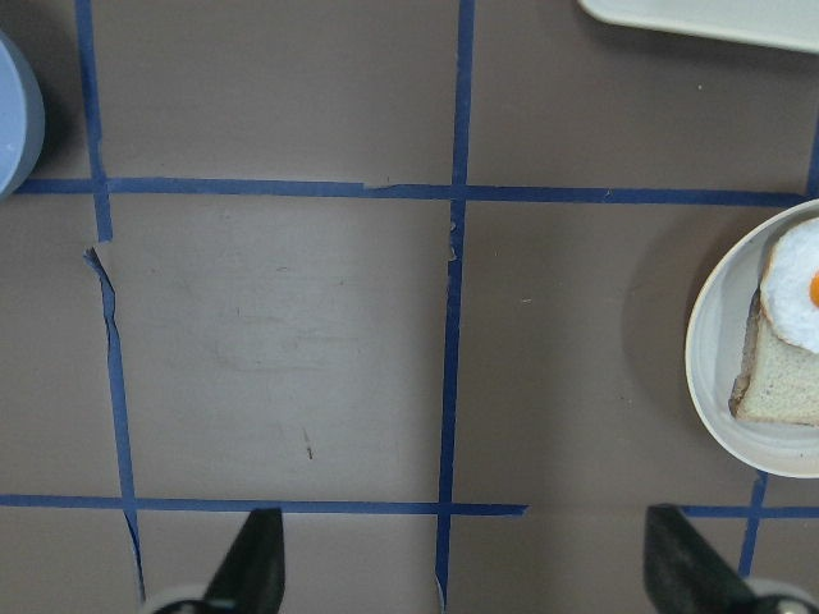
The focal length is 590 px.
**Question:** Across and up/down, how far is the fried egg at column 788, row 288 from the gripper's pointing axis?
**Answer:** The gripper should go 23.3 cm to the right and 4.5 cm up.

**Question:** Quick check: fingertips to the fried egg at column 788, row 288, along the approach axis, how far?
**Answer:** 23.8 cm forward.

